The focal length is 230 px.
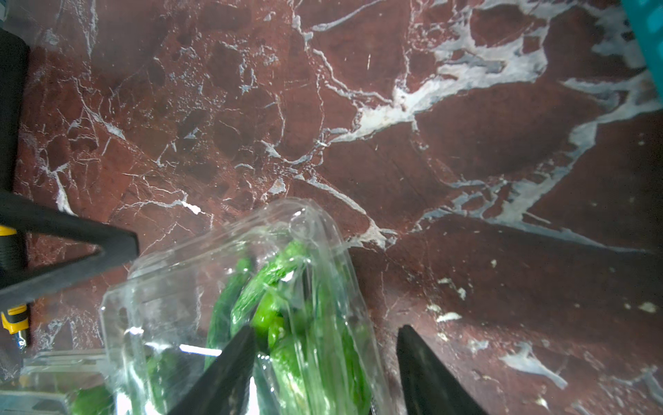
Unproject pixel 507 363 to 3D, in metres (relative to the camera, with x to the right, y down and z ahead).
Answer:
(0.091, 0.074, 0.116)

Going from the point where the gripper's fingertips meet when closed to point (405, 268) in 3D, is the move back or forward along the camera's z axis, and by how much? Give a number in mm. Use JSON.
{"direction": "forward", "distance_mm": 38}

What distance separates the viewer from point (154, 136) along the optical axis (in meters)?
0.209

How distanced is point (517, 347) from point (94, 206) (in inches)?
14.24

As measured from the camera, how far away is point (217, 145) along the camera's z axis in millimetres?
183

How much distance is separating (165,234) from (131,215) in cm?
4.8

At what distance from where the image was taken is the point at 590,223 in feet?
0.347

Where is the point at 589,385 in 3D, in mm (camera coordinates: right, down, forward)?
(120, 76, 105)

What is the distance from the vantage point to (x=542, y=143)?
11.2cm

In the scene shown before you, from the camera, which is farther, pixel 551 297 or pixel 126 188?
pixel 126 188

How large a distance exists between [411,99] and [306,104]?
0.219 ft

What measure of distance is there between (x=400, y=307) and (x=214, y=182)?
15.7 centimetres

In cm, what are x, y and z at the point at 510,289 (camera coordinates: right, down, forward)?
(9.2, 4.0, 11.6)

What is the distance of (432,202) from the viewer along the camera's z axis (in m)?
0.129

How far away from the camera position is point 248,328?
0.089 metres

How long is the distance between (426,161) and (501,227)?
48mm

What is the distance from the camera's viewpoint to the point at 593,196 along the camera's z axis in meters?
0.106

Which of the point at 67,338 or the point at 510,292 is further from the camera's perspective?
the point at 67,338

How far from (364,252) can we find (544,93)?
11.7 centimetres

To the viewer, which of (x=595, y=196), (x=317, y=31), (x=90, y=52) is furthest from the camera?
(x=90, y=52)

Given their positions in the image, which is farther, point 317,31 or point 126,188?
point 126,188

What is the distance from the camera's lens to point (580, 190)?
4.22 inches

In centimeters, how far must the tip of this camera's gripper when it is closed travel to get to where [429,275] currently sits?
6.8

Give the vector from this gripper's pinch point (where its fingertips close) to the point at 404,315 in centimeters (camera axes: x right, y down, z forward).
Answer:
(4.5, 0.8, 3.8)

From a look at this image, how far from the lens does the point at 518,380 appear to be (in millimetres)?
114

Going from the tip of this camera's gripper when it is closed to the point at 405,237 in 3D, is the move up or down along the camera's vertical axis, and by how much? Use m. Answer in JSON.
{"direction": "up", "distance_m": 0.033}

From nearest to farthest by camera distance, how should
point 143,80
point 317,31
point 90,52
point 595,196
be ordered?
point 595,196, point 317,31, point 143,80, point 90,52
